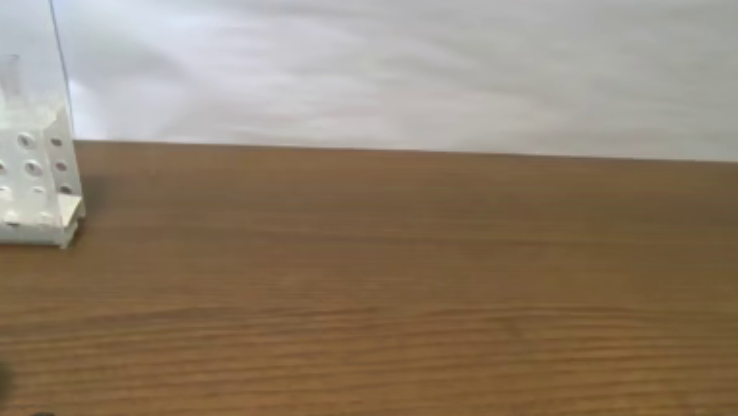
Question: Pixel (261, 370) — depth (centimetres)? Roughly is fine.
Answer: About 35 centimetres

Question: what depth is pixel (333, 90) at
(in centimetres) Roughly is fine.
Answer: About 61 centimetres

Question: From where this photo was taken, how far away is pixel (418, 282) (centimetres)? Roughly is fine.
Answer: About 44 centimetres

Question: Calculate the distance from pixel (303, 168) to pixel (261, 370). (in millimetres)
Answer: About 268 millimetres

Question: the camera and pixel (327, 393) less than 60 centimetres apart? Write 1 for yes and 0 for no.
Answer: 1

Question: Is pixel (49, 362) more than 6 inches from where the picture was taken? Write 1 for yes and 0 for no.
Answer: 1

